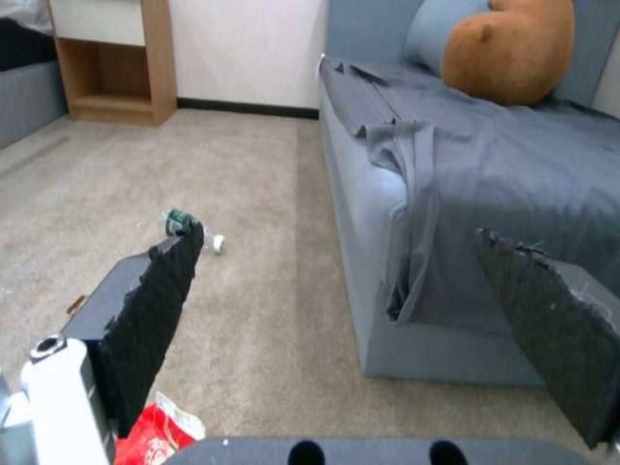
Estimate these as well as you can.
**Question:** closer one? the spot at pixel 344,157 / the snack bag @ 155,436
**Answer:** The snack bag @ 155,436

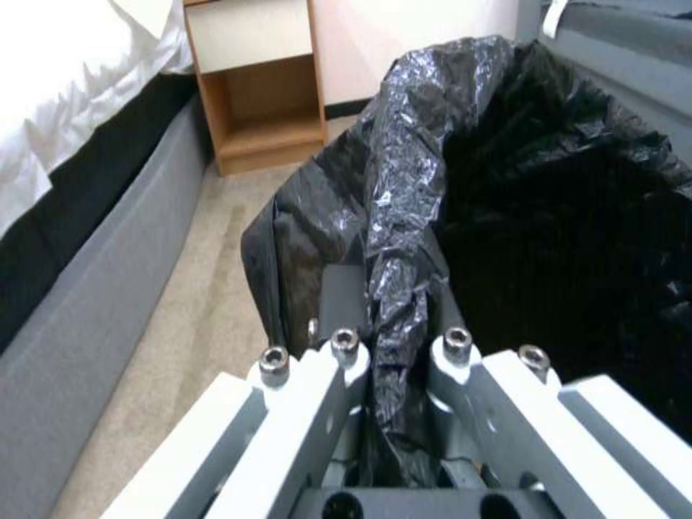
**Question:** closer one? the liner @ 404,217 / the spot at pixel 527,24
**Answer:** The liner @ 404,217

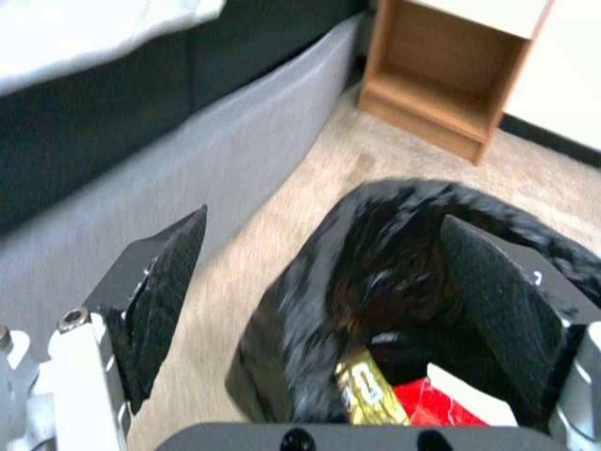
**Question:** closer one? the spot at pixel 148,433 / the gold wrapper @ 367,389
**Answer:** The gold wrapper @ 367,389

